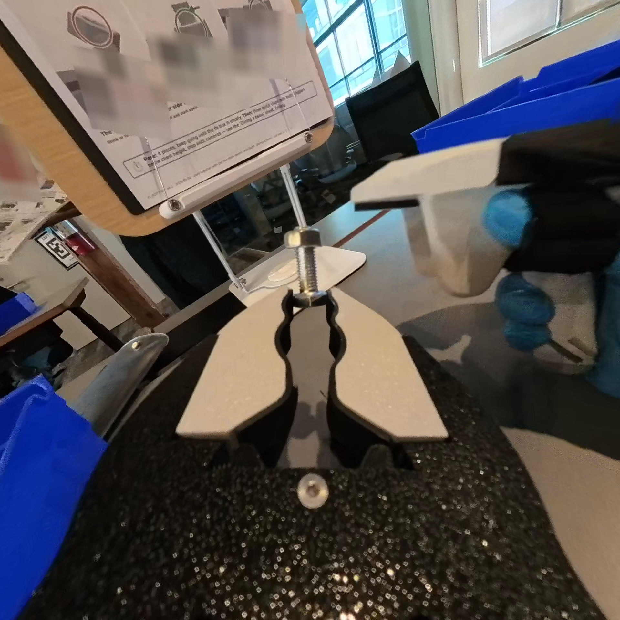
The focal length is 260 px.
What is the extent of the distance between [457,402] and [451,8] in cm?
475.9

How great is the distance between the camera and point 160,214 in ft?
0.947

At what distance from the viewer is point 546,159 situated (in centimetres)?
8.8

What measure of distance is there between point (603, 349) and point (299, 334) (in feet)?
0.710

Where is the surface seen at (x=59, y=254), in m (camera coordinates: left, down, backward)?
(2.058, -0.452, -2.137)

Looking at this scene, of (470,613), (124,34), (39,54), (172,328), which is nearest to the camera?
(470,613)

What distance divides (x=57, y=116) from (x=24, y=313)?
159.7 cm

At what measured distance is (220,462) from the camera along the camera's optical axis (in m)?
0.061

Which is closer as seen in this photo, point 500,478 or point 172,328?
point 500,478

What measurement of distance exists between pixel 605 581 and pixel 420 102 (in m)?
1.866

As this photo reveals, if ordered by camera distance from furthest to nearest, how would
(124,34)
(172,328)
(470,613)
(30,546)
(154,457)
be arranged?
(172,328), (124,34), (30,546), (154,457), (470,613)

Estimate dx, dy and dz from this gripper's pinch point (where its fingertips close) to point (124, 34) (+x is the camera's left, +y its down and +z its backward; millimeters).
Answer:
(175, -252, -102)

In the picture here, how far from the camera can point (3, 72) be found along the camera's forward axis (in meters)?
0.215

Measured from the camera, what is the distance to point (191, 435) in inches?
2.47

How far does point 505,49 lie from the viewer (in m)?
2.937

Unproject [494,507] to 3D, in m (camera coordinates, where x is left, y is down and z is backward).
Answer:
(-0.036, 0.039, -0.051)

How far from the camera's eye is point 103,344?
2.974 m

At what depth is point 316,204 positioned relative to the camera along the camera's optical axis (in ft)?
12.112

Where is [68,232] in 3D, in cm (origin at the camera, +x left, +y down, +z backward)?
(163.2, -52.6, -176.1)

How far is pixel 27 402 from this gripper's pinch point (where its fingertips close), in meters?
0.177

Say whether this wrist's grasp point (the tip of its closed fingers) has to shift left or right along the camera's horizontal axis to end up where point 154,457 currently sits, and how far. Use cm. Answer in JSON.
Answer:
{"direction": "left", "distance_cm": 3.5}

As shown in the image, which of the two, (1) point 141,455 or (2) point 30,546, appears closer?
(1) point 141,455

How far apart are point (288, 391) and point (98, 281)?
2.520m

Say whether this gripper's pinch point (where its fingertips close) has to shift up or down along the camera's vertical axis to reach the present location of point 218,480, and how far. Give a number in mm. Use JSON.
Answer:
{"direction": "down", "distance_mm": 42}

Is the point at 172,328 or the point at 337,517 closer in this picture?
the point at 337,517

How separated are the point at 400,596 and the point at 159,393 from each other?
6.8 cm

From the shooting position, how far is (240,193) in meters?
3.651
